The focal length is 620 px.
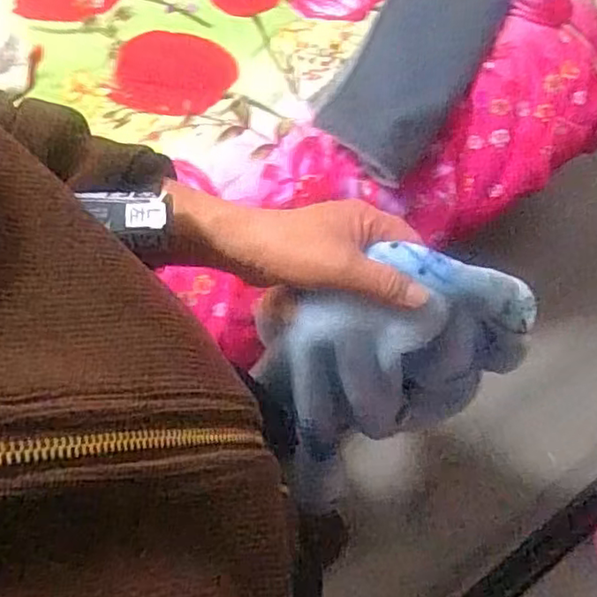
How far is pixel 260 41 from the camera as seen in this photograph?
2.909 feet

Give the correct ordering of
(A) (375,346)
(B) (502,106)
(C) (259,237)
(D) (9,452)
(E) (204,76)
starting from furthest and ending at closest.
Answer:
1. (E) (204,76)
2. (B) (502,106)
3. (A) (375,346)
4. (C) (259,237)
5. (D) (9,452)

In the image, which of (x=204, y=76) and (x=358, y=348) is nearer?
(x=358, y=348)

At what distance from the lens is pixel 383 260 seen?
1.334 feet

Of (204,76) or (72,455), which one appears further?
(204,76)

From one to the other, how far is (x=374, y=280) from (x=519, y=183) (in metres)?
0.551

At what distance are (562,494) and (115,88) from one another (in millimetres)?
1076

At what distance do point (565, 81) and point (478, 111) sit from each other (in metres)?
0.135

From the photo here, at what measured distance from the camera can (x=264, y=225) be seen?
39.2 centimetres

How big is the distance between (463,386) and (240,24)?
644mm

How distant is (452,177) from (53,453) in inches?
29.29

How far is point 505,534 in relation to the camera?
1.216 meters

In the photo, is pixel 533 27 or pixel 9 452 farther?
pixel 533 27

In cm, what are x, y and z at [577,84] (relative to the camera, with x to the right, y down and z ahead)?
(38.7, -29.7, 80.0)

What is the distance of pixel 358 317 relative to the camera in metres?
0.413

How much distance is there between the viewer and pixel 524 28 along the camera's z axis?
0.803 meters

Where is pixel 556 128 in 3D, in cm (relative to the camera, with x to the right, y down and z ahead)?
(35.5, -23.3, 80.0)

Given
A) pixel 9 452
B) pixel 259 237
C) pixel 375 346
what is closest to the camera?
pixel 9 452

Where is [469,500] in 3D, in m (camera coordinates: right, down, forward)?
(0.343, 0.396, 1.254)

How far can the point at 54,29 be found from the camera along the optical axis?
934 mm

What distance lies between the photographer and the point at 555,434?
4.340 ft

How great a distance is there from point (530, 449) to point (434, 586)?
1.134ft

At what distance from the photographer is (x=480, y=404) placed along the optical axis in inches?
54.36
